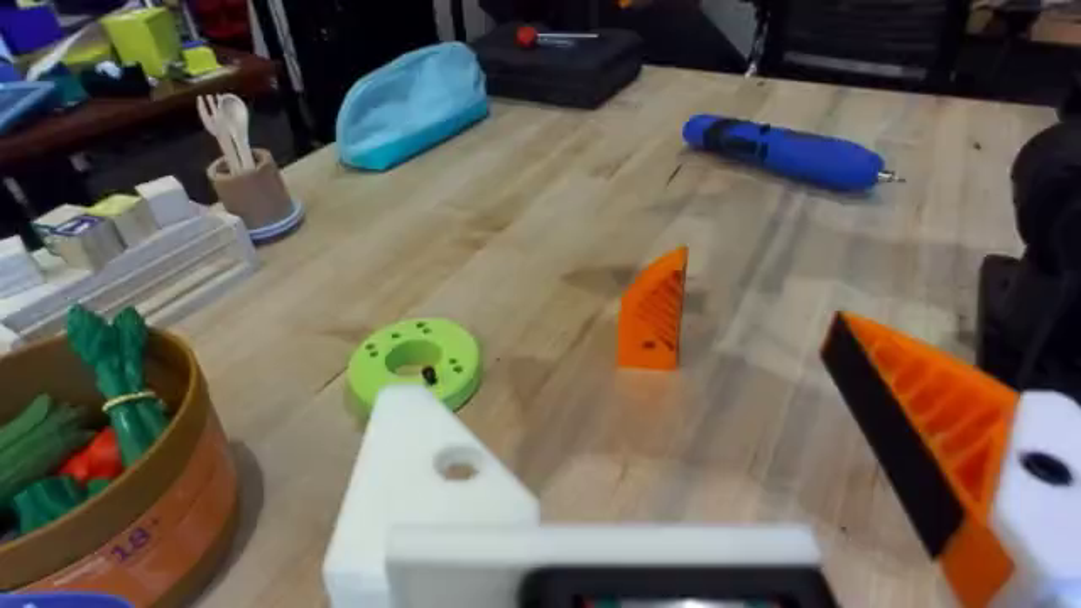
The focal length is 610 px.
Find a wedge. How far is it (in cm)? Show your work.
Pixel: (652, 311)
Opposite edges: (621, 304), (682, 310)
Span in pixels = √((682 - 621)² + (310 - 304)²) = 61 px
True span ≈ 3.8 cm
Distance = focal length × true span / span in pixels = 610 × 3.8 / 61 = 38.0 cm
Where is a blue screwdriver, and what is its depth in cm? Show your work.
Pixel: (782, 147)
Opposite edges: (683, 133), (892, 175)
Span in pixels = √((892 - 683)² + (175 - 133)²) = 213 px
True span ≈ 20.9 cm
Distance = focal length × true span / span in pixels = 610 × 20.9 / 213 = 59.9 cm
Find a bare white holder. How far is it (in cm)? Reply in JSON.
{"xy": [433, 492], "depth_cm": 10.2}
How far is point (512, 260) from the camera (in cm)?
53.4
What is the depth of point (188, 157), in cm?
257.1
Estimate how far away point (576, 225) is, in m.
0.575
